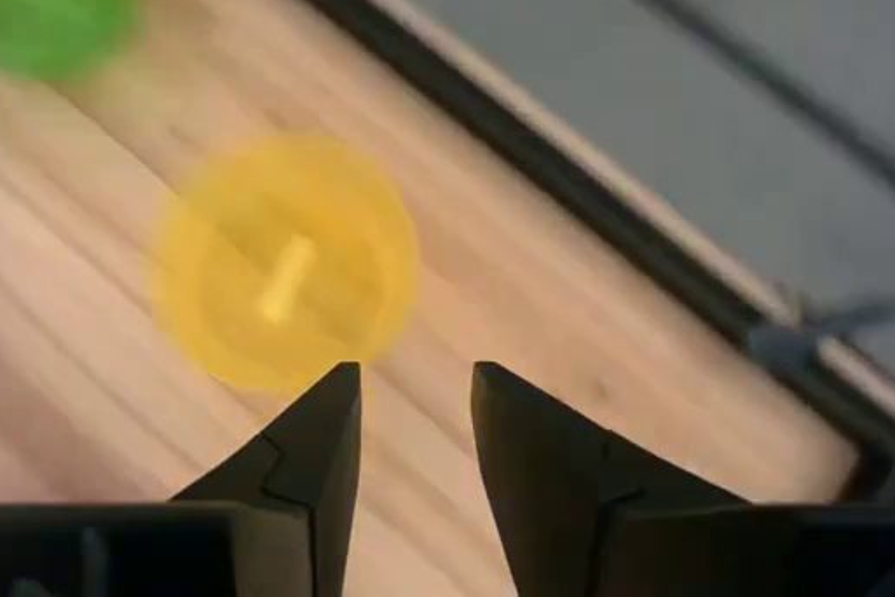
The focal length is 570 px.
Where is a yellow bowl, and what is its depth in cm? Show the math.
Pixel: (288, 241)
Opposite edges: (159, 318), (404, 207)
Size in the image = sqrt((404 - 159)^2 + (318 - 207)^2) = 269 px
Real size ≈ 13.7 cm
Depth = focal length * real size / size in the image = 570 * 13.7 / 269 = 29.0 cm
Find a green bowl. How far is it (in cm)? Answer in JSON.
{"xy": [39, 20], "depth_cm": 30.3}
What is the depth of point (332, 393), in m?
0.088
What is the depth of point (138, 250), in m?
0.286
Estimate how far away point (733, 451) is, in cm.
30.0
